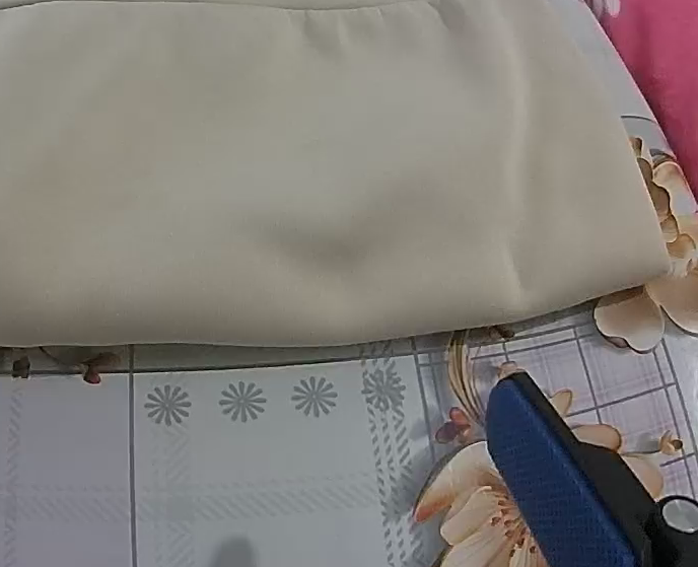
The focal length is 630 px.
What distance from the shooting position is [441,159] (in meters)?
0.223

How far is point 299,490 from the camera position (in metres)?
0.191

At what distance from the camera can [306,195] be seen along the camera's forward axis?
206 millimetres

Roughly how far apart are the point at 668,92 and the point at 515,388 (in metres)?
0.276

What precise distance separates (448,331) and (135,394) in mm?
111

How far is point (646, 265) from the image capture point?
22.6cm

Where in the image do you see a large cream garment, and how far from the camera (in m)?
(116, 163), 0.193 m

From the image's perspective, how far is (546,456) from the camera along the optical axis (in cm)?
9.5

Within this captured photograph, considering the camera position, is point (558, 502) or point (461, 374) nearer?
point (558, 502)

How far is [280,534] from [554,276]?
12.8 centimetres

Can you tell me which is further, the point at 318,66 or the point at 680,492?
the point at 318,66

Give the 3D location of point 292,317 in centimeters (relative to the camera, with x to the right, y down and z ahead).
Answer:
(-1.8, 1.1, 19.7)

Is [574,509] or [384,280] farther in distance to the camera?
[384,280]

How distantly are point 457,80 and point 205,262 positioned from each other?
12.9 cm

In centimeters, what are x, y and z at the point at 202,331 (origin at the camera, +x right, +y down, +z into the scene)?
(-4.5, 1.5, 19.0)

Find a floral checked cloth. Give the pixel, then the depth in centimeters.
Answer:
(259,559), 17.9 centimeters

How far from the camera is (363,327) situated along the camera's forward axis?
0.676ft

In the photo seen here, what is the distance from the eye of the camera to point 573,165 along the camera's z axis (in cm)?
23.5

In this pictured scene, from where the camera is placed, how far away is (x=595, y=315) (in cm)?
23.0
